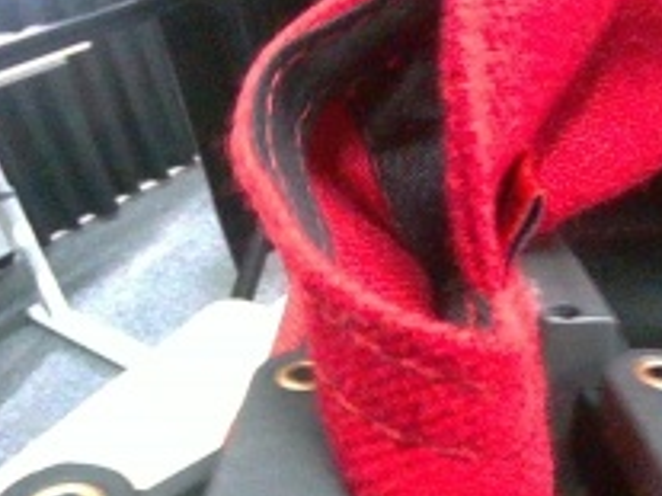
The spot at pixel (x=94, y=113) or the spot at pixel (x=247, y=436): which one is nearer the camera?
The spot at pixel (x=247, y=436).
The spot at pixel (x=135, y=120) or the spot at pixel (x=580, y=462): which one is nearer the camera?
The spot at pixel (x=580, y=462).
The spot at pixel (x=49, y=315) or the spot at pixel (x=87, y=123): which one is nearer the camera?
The spot at pixel (x=49, y=315).
